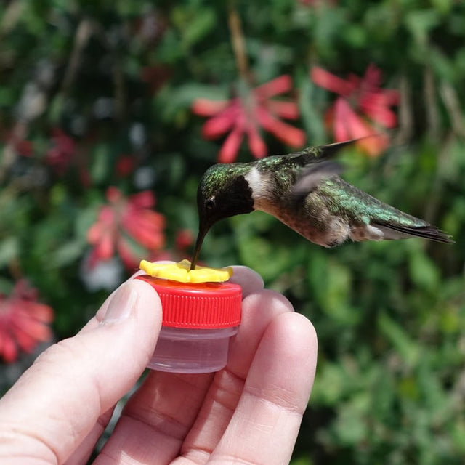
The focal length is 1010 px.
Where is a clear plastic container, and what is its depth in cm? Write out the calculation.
Pixel: (195, 325)
Edge pixels: (179, 372), (209, 282)
Size in the image = sqrt((209 - 179)^2 + (372 - 282)^2) = 95 px
Actual size ≈ 2.5 cm
Depth = focal length * actual size / size in the image = 1010 * 2.5 / 95 = 26.6 cm
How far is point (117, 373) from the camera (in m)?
0.254
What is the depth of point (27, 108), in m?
0.432
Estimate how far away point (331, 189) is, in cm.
31.0
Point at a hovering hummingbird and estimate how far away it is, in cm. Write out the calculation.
Pixel: (304, 199)
Edge pixels: (200, 184), (450, 238)
Size in the image = sqrt((450 - 200)^2 + (238 - 184)^2) = 256 px
Actual size ≈ 7.7 cm
Depth = focal length * actual size / size in the image = 1010 * 7.7 / 256 = 30.4 cm
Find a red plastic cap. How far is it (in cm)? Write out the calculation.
Pixel: (197, 303)
Edge pixels: (136, 278), (240, 309)
Size in the image = sqrt((240 - 136)^2 + (309 - 278)^2) = 109 px
Actual size ≈ 2.8 cm
Depth = focal length * actual size / size in the image = 1010 * 2.8 / 109 = 25.9 cm
